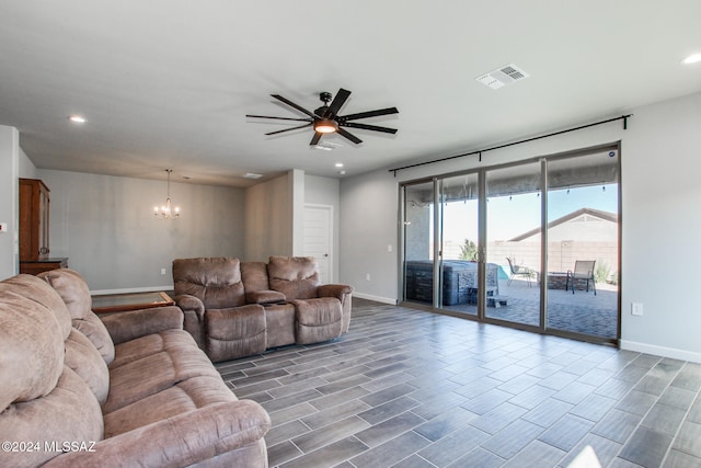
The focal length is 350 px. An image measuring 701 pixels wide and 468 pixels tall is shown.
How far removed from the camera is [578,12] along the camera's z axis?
2.29 meters

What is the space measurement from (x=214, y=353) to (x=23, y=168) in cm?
537

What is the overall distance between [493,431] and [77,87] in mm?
4660

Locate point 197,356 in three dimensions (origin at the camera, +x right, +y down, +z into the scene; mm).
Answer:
(-971, 779, 2211)

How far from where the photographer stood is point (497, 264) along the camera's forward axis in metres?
5.36

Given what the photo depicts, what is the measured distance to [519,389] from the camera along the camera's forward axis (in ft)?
9.36

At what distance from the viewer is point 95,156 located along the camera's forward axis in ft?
20.0

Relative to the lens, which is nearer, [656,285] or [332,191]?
[656,285]

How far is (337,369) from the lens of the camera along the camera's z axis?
328 centimetres

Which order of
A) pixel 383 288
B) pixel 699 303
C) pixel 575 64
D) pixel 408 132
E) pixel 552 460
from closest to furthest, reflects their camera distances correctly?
pixel 552 460, pixel 575 64, pixel 699 303, pixel 408 132, pixel 383 288

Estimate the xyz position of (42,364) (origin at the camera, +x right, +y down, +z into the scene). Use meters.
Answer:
(-0.93, 0.39, 1.05)

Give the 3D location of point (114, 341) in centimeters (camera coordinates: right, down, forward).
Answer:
(-174, 79, 256)

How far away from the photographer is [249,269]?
4527 mm

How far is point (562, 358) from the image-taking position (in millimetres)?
3609

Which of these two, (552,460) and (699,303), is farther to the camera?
(699,303)

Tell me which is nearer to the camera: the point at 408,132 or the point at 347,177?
the point at 408,132

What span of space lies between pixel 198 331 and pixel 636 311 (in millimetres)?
4688

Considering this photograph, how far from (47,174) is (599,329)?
1017cm

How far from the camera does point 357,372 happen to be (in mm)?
3217

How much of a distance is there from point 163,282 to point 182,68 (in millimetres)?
6778

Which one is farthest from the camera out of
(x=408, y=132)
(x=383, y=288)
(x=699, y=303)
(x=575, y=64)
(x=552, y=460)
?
(x=383, y=288)

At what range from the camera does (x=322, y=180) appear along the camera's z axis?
783cm

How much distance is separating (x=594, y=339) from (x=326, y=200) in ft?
18.0
